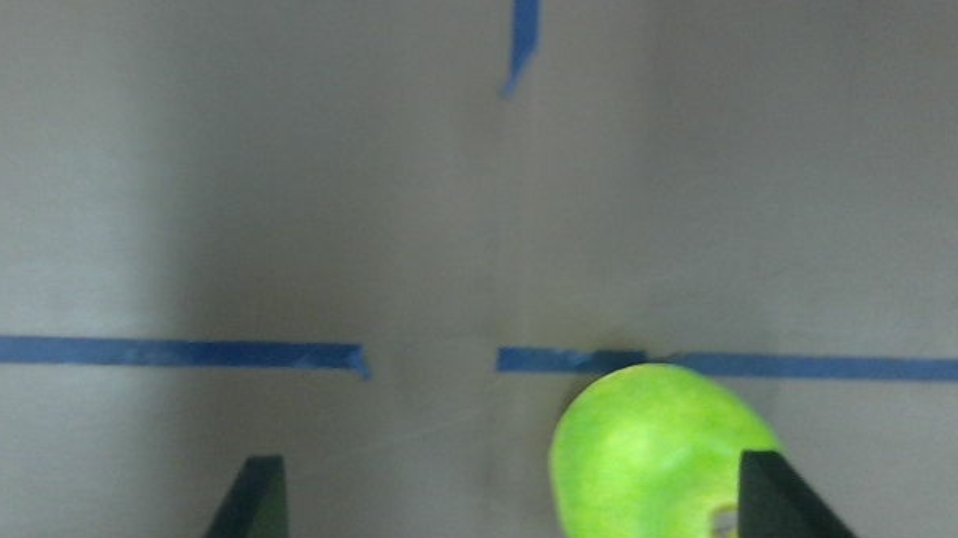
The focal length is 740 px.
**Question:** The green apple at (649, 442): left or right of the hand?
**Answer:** right

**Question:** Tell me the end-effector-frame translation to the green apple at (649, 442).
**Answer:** 5.1 cm to the right; 2.7 cm down; 7.4 cm forward

